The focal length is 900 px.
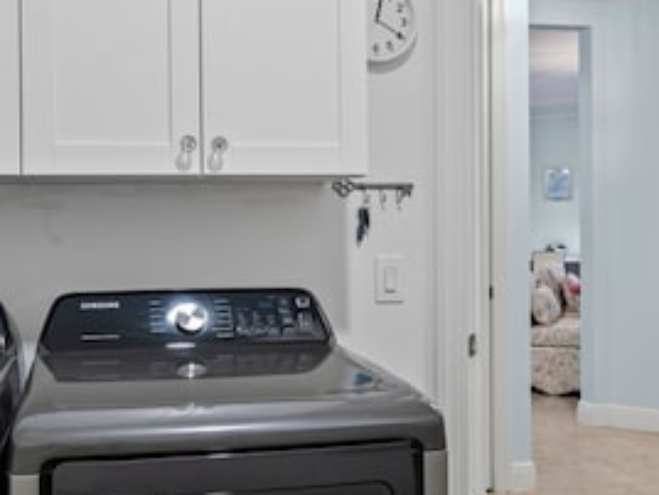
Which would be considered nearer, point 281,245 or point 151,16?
point 151,16

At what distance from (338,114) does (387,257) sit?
1.67 feet

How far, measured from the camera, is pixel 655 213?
5314mm

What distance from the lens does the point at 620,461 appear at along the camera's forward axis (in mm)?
4735

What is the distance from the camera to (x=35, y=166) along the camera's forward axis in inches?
64.5

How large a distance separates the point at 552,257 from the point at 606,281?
11.3 feet

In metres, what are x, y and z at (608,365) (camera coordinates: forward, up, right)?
(5.45, -0.67, 1.58)

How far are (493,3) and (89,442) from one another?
10.8 feet

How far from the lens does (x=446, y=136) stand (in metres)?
2.23

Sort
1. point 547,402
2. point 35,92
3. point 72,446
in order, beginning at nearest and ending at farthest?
point 72,446 → point 35,92 → point 547,402

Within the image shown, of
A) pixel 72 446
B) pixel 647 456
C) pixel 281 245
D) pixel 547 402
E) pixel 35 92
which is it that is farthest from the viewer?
pixel 547 402

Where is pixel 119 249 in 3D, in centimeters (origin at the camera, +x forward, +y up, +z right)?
(198, -1, -48)

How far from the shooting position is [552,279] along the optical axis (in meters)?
7.42

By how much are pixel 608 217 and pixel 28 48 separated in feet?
14.3

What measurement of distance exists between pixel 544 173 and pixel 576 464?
5.75 meters

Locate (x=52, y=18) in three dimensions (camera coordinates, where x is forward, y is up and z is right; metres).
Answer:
(1.63, 0.43, -0.52)

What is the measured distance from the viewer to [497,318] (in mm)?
4254

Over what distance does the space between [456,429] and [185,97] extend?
3.50 feet

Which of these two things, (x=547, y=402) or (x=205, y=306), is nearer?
(x=205, y=306)

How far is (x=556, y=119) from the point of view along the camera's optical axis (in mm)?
9928

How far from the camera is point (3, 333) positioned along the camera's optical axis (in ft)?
5.65

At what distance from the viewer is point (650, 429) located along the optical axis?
5350 mm

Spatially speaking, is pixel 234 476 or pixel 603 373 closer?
pixel 234 476
